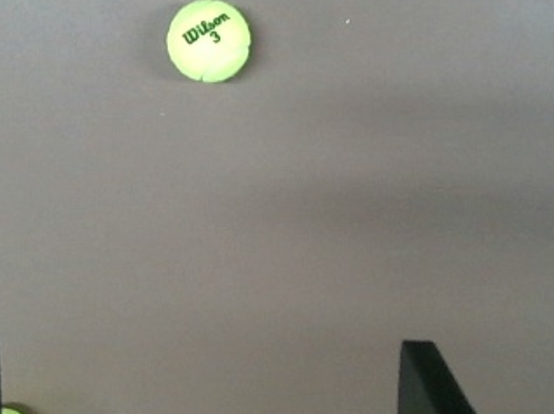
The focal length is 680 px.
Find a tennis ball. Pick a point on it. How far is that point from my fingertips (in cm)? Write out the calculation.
Where the fingertips would meet: at (200, 378), depth ≈ 16.4 cm
Tennis ball: at (208, 35), depth ≈ 53.9 cm
Ahead = object depth − fingertip depth = 53.9 − 16.4 = 37.5 cm
Right of the fingertips ≈ -1.7 cm
Down from the fingertips ≈ -13.1 cm
Distance = √(ahead² + right² + down²) = √(37.5² + (-1.7)² + (-13.1)²) = 39.8 cm
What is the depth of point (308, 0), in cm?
59.5
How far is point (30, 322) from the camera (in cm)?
63.4
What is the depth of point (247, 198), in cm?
61.9
